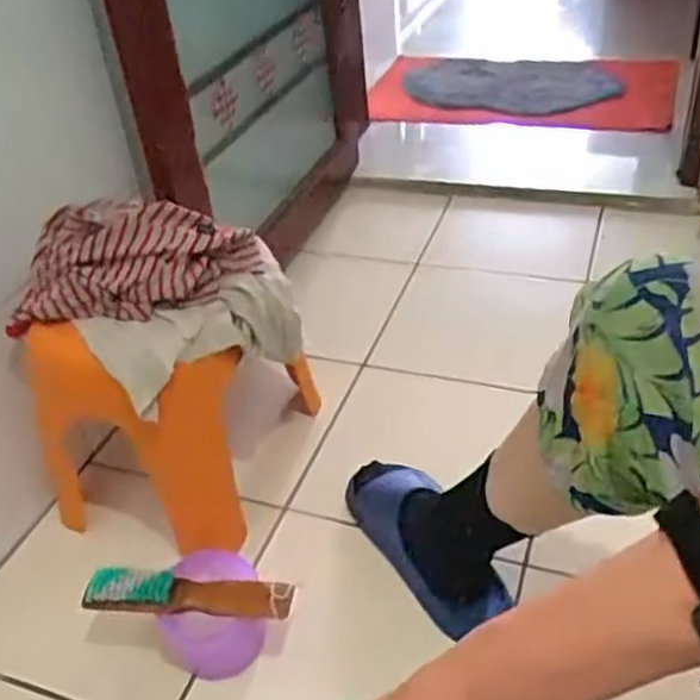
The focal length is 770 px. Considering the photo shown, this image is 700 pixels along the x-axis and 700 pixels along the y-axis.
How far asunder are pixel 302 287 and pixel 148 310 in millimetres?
581

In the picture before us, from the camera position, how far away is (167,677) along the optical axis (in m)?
0.81

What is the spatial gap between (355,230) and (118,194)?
0.58 metres

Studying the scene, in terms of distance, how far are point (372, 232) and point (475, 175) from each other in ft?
1.59

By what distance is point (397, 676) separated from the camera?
2.796 feet

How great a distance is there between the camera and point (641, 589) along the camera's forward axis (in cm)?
34.4

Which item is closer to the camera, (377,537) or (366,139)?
(377,537)

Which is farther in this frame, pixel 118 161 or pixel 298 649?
pixel 118 161

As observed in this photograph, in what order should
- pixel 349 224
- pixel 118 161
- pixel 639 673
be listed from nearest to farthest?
pixel 639 673 < pixel 118 161 < pixel 349 224

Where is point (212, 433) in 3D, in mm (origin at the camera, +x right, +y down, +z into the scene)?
(-150, 92, 844)

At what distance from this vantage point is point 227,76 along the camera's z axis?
37.72 inches

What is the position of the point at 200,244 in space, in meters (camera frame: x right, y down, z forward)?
(-0.159, -0.112, 0.822)

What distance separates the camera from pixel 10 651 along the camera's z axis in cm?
85.0

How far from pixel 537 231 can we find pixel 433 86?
1.791 ft

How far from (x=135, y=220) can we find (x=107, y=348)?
0.448ft

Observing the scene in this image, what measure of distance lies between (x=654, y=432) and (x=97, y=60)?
0.79 meters

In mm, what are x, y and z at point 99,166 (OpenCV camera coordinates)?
(-342, -251, 1054)

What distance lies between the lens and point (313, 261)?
1365mm

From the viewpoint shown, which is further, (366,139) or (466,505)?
(366,139)

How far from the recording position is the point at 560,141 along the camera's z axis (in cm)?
181.4

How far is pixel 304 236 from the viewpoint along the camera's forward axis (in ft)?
5.14

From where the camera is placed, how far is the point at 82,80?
97.7 cm

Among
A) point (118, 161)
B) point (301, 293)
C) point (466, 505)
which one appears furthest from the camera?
point (301, 293)
